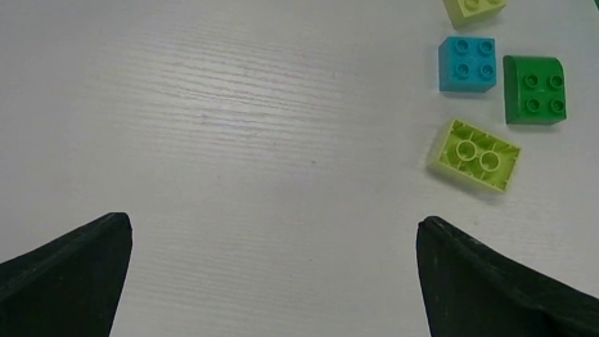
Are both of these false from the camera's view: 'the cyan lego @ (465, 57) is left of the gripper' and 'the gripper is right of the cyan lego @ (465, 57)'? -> Yes.
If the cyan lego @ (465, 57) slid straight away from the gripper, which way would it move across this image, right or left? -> Right.
